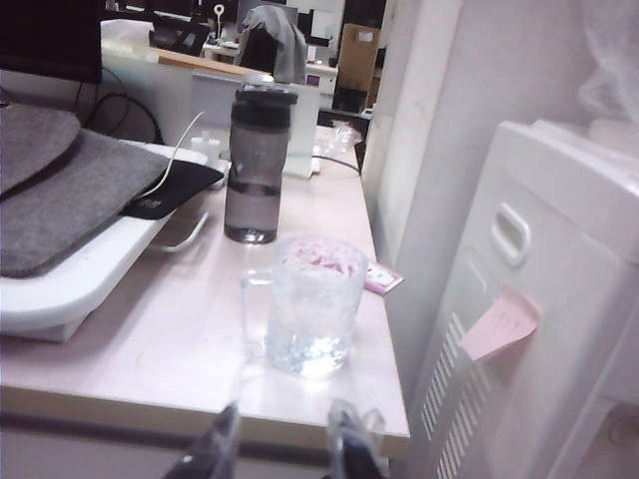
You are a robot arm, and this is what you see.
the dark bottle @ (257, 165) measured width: 6.6 centimeters
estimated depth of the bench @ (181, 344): 38.7 centimeters
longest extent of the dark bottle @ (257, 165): 19.4 centimeters
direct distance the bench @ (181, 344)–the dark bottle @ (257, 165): 24.0 centimeters
